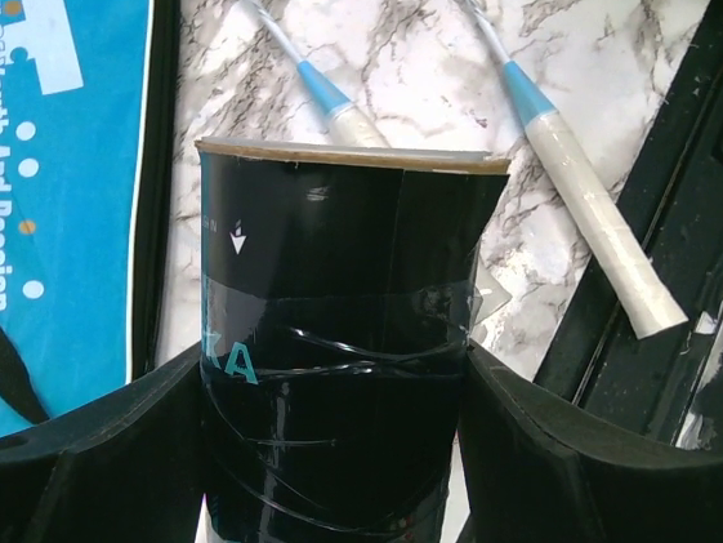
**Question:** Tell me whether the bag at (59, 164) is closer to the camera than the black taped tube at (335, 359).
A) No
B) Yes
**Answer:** A

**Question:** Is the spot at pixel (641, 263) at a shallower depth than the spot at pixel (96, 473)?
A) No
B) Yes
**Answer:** A

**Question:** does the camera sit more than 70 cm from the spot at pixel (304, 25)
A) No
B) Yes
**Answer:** A

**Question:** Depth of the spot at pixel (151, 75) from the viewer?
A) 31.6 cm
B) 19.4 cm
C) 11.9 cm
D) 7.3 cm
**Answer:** A

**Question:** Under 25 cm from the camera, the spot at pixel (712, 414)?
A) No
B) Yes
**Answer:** A

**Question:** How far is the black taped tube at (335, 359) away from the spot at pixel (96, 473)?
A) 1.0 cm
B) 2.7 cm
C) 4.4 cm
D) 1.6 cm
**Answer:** C

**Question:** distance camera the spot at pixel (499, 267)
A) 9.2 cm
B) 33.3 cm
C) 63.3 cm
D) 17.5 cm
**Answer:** B

